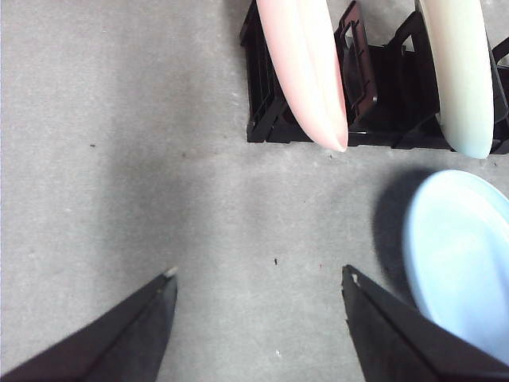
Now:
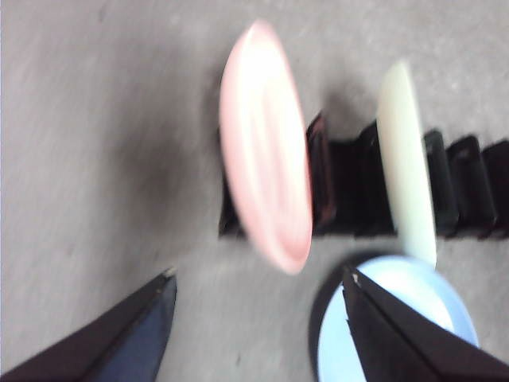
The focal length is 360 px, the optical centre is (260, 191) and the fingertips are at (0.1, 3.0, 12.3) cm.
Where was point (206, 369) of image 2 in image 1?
[241, 270]
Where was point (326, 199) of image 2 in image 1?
[364, 89]
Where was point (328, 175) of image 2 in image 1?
[366, 63]
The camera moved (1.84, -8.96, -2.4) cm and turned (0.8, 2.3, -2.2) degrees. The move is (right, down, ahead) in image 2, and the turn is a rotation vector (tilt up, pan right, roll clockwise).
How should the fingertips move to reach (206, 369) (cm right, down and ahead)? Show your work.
Match in image 1: (241, 270)
Lens distortion: small
With the camera's turn undone = (241, 270) rotated by (-0.8, -2.3, 2.2) degrees = (223, 274)
Parallax in y = 274 − 369 = -95 px
Pixels from centre = 274 − 191 = 83 px
Depth = (focal length × move down − pixels from centre × move ahead) ÷ parallax = (360 × (-8.96) − 83 × (-2.4)) ÷ (-95) = (-3225.6 − (-199.2)) ÷ (-95) = -3026.4 ÷ (-95) = 31.9 cm
Right of the camera = (x − centre x) × depth ÷ focal length = (206 − 260) × 31.9 ÷ 360 = -4.8 cm
Down from the camera = (y − centre y) × depth ÷ focal length = (369 − 191) × 31.9 ÷ 360 = 15.8 cm
From the fingertips = (right, down, depth) − fingertips = (-4.8, 15.8, 31.9) − (0.1, 3.0, 12.3) = (-4.9, 12.8, 19.6) cm
Between the fingers? no
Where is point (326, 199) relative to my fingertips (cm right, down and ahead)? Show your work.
Match in image 1: (364, 89)
Lens distortion: small
With the camera's turn undone = (364, 89) rotated by (-0.8, -2.3, 2.2) degrees = (352, 99)
Parallax in y = 99 − 199 = -100 px
Pixels from centre = 99 − 191 = -92 px
Depth = (focal length × move down − pixels from centre × move ahead) ÷ parallax = (360 × (-8.96) − (-92) × (-2.4)) ÷ (-100) = (-3225.6 − 220.8) ÷ (-100) = -3446.4 ÷ (-100) = 34.5 cm
Right of the camera = (x − centre x) × depth ÷ focal length = (326 − 260) × 34.5 ÷ 360 = 6.3 cm
Down from the camera = (y − centre y) × depth ÷ focal length = (199 − 191) × 34.5 ÷ 360 = 0.8 cm
From the fingertips = (right, down, depth) − fingertips = (6.3, 0.8, 34.5) − (0.1, 3.0, 12.3) = (6.2, -2.2, 22.2) cm
Between the fingers? no
